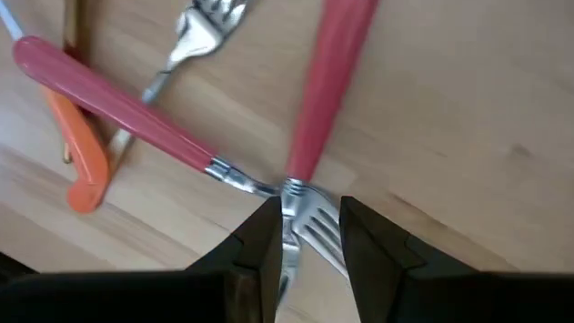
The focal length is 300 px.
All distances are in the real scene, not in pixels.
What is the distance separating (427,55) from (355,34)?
3.0cm

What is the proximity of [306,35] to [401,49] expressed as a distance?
0.126 ft

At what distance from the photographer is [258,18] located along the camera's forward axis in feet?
0.399

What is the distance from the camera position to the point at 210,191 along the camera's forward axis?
0.526 ft

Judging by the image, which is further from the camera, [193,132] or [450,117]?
[193,132]

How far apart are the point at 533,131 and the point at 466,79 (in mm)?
35

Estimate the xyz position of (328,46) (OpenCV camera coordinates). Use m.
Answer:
(0.016, -0.044, 0.112)

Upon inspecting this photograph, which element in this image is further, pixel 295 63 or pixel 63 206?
pixel 63 206

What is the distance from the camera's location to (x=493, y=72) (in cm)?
11.2

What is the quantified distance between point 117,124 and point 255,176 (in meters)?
0.069

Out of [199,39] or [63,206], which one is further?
[63,206]

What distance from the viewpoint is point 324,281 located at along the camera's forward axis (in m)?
0.167

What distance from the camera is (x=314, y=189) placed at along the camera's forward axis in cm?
14.1

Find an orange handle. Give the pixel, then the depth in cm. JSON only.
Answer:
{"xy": [80, 156], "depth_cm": 15.1}

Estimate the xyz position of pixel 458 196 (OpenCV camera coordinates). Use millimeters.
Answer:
(78, 16, 133)

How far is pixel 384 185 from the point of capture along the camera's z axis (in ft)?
0.455

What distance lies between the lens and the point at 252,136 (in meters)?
0.143

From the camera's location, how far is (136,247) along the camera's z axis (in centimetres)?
19.1
